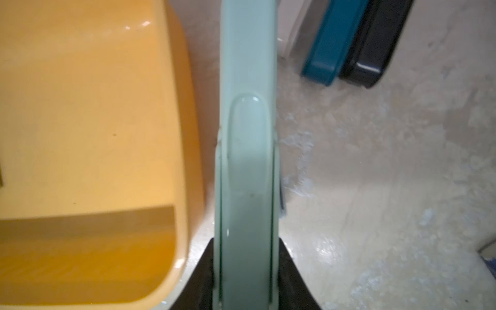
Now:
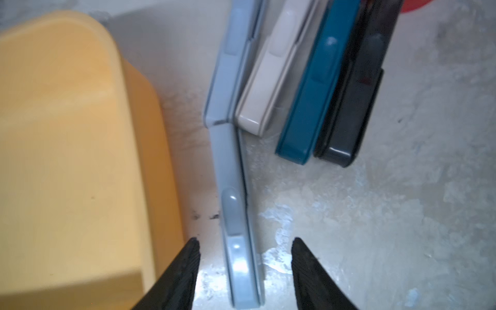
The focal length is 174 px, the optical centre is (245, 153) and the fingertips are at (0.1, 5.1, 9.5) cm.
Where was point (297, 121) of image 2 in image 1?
[327, 36]
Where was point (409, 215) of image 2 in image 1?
[431, 139]
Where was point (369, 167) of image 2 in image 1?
[393, 93]
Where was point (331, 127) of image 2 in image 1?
[361, 42]
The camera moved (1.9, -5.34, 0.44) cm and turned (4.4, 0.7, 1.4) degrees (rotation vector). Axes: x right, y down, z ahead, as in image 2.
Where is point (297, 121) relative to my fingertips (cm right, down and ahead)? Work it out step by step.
In image 1: (327, 36)
Lens distortion: small, but non-square pixels can throw off triangulation
Depth by eye ≈ 13.7 cm
Right of the camera = (x − centre x) × depth ÷ focal length = (297 − 245) × 13.7 ÷ 174 = 4.1 cm
Down from the camera = (y − centre y) × depth ÷ focal length = (121 − 153) × 13.7 ÷ 174 = -2.5 cm
Offset = (right, down, depth) − fingertips = (4.1, -2.5, 13.7) − (0.1, 5.1, 9.5) = (4.0, -7.6, 4.2) cm
Between the fingers? no
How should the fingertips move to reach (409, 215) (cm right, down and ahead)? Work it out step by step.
In image 1: (431, 139)
Lens distortion: small, but non-square pixels can throw off triangulation
Depth by eye ≈ 15.0 cm
Right of the camera ≈ 14.2 cm
Down from the camera ≈ 5.0 cm
Offset = (right, down, depth) − fingertips = (14.2, 5.0, 15.0) − (0.1, 5.1, 9.5) = (14.1, -0.1, 5.5) cm
Between the fingers? no
